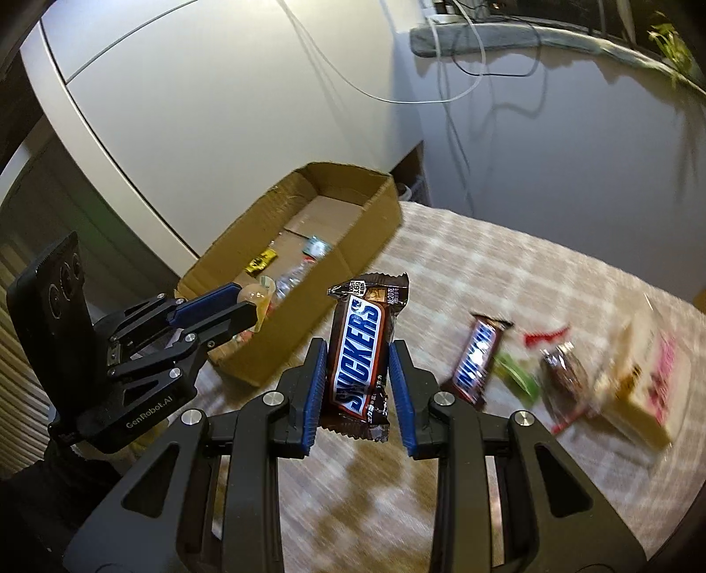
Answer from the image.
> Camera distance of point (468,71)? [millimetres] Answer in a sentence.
Relative to the camera, point (468,71) sits at a depth of 425 mm.
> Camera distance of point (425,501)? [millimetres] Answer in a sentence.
Relative to the camera, point (425,501) sits at a depth of 140 mm.
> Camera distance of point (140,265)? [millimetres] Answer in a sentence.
Relative to the camera, point (140,265) sits at a depth of 378 mm.
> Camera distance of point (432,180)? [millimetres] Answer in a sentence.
Relative to the camera, point (432,180) sits at a depth of 778 mm.
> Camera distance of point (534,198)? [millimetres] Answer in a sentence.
Relative to the camera, point (534,198) sits at a depth of 568 mm.
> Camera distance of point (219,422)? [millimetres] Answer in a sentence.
Relative to the camera, point (219,422) sits at a depth of 68 mm.
